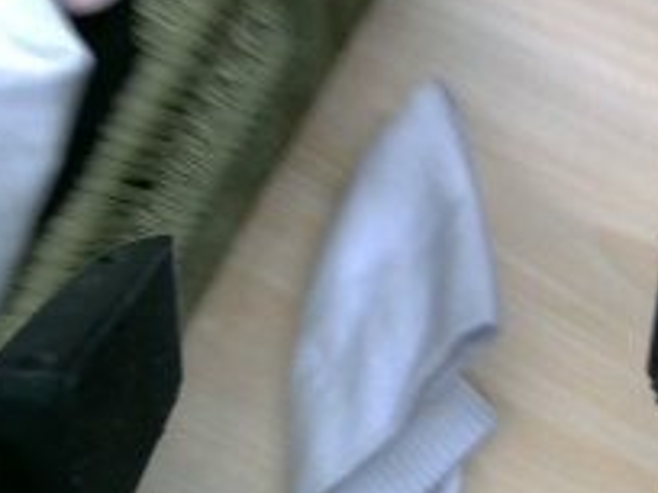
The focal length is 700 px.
Kindly provide the distance between pixel 20,191 and the pale grey sock at pixel 388,352. A rough figure will do. Reply in plain English.
=> The estimated distance from the pale grey sock at pixel 388,352 to pixel 20,191 is 13 cm.
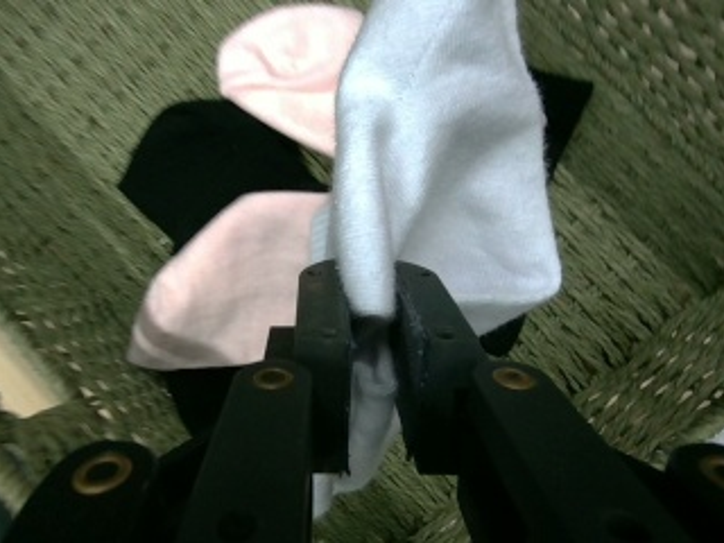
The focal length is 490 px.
Kindly provide the distance between the basket floor at pixel 100,109 and the black cloth at pixel 204,159. A rough figure will do. Reply in plain English.
=> The estimated distance from the black cloth at pixel 204,159 to the basket floor at pixel 100,109 is 7 cm.
